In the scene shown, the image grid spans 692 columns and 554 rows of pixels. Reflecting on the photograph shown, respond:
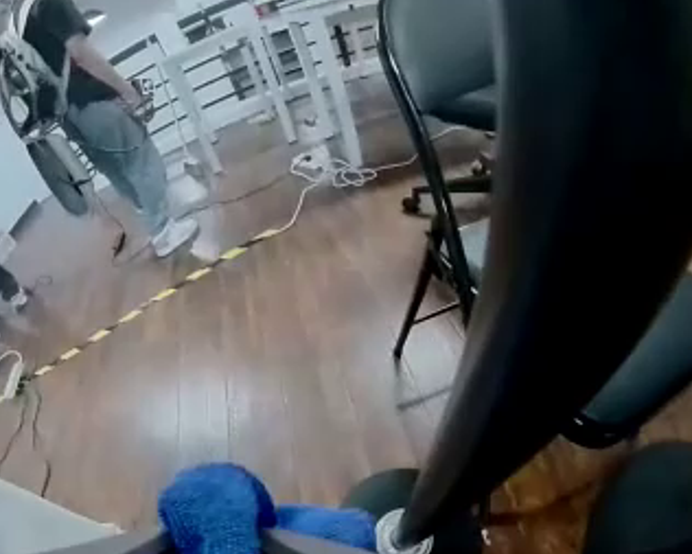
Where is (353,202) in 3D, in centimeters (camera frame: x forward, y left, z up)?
(148.1, -3.7, 31.2)

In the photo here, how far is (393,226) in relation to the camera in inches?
52.01

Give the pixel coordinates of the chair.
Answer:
(439, 36)

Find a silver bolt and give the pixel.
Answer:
(388, 533)

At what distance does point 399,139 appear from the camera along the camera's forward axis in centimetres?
183.9

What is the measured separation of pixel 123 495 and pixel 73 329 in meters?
0.989

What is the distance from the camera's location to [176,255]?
1478mm

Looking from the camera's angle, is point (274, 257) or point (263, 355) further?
point (274, 257)

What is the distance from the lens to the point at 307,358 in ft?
3.154

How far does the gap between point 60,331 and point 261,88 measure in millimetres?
2379

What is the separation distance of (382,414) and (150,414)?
721mm

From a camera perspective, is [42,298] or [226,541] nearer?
[226,541]

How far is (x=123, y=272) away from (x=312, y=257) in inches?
40.03

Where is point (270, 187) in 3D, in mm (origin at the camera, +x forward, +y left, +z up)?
(1740, 369, 476)

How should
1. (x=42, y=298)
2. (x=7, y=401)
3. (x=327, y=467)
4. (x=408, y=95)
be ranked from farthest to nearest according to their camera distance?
(x=42, y=298) → (x=7, y=401) → (x=327, y=467) → (x=408, y=95)

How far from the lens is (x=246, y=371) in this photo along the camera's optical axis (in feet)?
3.116

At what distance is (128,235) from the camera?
1750 mm

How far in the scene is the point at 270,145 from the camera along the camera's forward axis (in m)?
2.150

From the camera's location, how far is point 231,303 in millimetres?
1172
